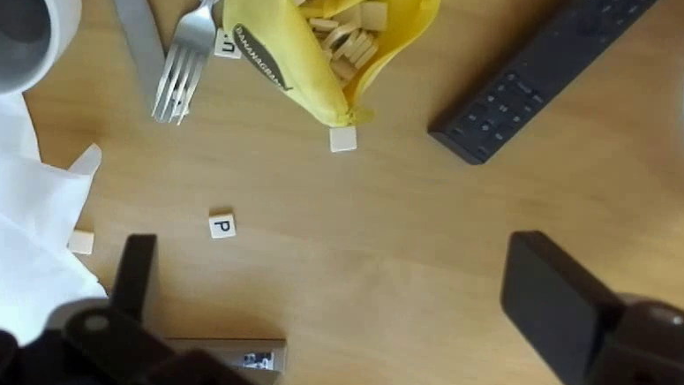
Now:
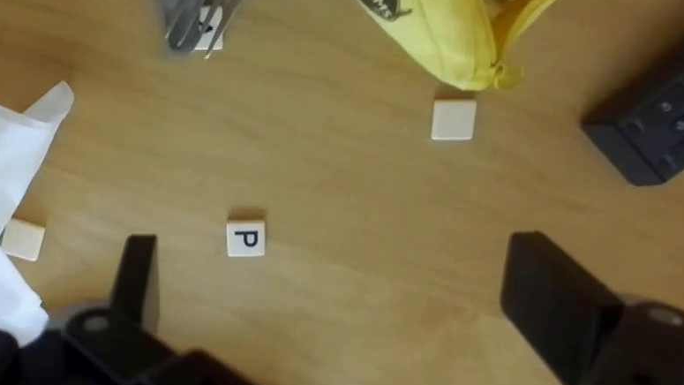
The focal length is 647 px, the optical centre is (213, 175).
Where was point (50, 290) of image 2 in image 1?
[101, 271]
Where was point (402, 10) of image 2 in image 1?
[288, 87]
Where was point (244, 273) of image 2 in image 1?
[225, 247]
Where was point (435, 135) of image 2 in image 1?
[333, 148]
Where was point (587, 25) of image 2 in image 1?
[418, 70]
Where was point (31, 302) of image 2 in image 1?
[92, 280]
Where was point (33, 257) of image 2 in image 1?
[88, 252]
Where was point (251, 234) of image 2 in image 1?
[225, 223]
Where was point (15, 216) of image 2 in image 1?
[75, 229]
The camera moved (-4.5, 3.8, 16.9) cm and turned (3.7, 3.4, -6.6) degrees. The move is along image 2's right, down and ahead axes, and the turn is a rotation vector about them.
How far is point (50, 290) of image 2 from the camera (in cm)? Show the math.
In image 1: (101, 271)
Lens distortion: small
Corrected for the turn = (101, 271) rotated by (-3.7, -3.4, 6.6) degrees = (47, 299)
Shift in y = 299 - 290 = 9 px, too small to triangulate
Depth by eye ≈ 33.3 cm
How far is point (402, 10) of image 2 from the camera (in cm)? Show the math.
In image 1: (288, 87)
Lens distortion: small
Corrected for the turn = (288, 87) rotated by (-3.7, -3.4, 6.6) degrees = (256, 136)
Shift in x = 256 - 402 = -146 px
Pixels from centre = 256 - 213 = 43 px
Depth = (focal length · move right - pixels from centre · move ahead) / shift = (647 · (-4.5) - 43 · 16.9) / (-146) = (-2911.5 - 726.7) / (-146) = -3638.2 / (-146) = 24.9 cm
